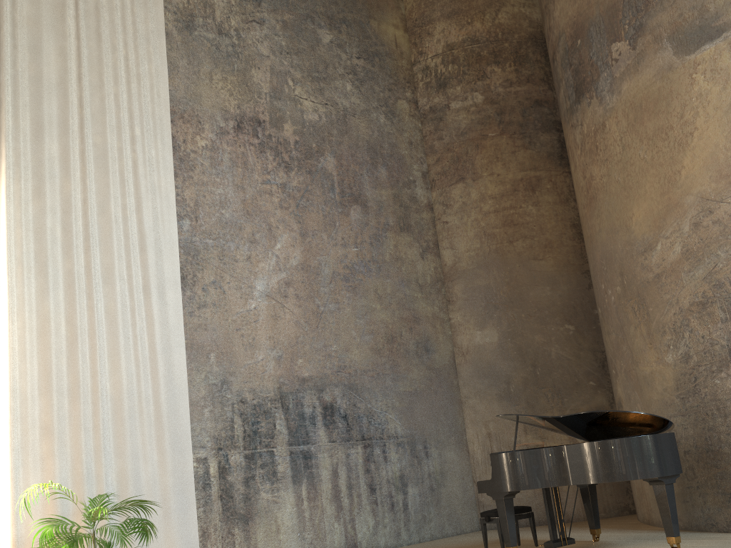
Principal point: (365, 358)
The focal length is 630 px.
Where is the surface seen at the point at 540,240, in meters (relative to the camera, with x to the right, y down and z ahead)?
(2.46, -1.67, 8.82)

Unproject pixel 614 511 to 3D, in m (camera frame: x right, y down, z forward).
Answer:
(3.24, 1.98, 8.16)

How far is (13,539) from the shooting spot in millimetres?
5146

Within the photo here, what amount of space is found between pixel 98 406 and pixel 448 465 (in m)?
4.50

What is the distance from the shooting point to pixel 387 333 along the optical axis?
8246 millimetres

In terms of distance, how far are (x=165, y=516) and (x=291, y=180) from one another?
4323 millimetres

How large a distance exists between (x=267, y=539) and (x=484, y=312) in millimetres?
4279

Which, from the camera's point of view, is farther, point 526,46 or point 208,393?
point 526,46

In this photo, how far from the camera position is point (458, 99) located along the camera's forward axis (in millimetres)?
9349

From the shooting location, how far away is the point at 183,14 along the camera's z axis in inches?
296

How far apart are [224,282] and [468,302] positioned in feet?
11.6

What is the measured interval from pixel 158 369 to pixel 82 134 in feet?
8.15

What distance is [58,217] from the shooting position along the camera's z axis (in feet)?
19.7

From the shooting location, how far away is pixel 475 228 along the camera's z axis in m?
8.99

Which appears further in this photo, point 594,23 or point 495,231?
point 495,231

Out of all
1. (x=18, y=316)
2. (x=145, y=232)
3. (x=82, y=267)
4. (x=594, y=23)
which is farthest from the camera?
(x=594, y=23)

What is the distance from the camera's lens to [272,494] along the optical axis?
22.3 ft

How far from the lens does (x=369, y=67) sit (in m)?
9.16

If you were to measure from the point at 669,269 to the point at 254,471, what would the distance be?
4719mm

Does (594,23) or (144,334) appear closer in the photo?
(144,334)

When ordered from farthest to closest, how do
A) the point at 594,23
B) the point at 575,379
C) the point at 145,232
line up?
the point at 575,379 → the point at 594,23 → the point at 145,232

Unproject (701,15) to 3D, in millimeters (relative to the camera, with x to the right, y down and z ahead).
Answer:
(3164, -3237, 5911)

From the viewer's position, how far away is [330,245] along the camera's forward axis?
26.3ft
